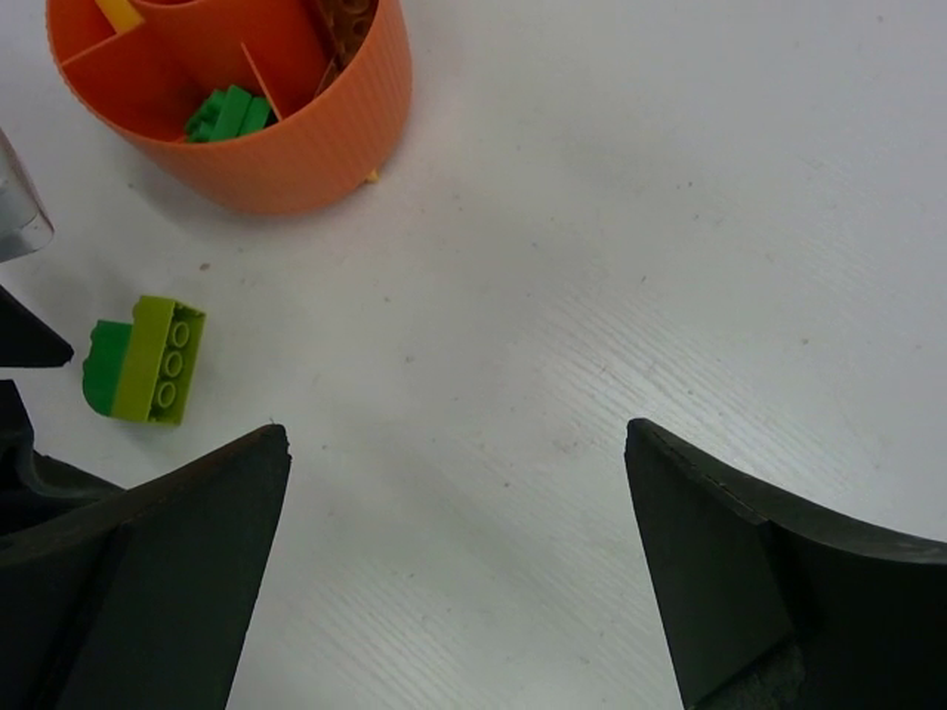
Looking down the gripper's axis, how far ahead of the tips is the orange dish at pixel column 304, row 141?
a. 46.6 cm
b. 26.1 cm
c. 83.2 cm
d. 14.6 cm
d.
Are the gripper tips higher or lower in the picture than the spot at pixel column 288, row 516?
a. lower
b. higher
b.
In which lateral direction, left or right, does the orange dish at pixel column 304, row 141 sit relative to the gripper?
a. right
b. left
b.
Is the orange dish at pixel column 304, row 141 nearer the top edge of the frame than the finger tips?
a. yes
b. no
a.
